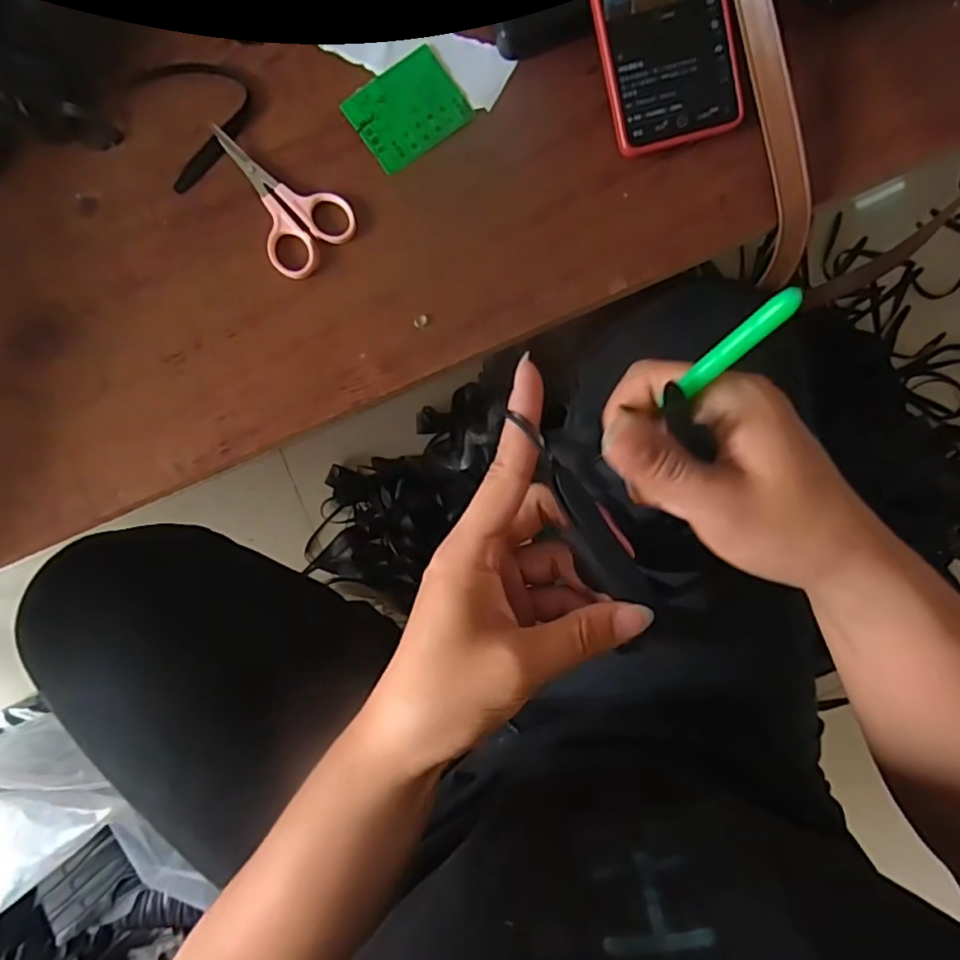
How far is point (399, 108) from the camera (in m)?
0.398
